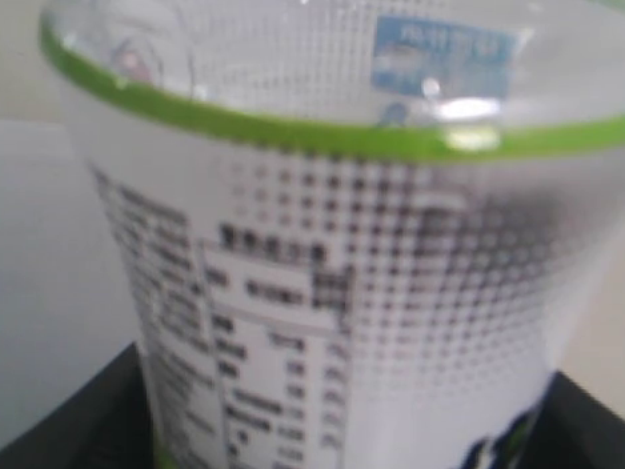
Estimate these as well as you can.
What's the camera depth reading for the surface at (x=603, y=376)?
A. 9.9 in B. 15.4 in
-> A. 9.9 in
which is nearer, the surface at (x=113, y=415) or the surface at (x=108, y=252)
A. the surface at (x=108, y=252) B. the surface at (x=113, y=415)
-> B. the surface at (x=113, y=415)
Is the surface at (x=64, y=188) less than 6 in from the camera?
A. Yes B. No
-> B. No
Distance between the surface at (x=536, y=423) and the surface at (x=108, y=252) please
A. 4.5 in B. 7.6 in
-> B. 7.6 in
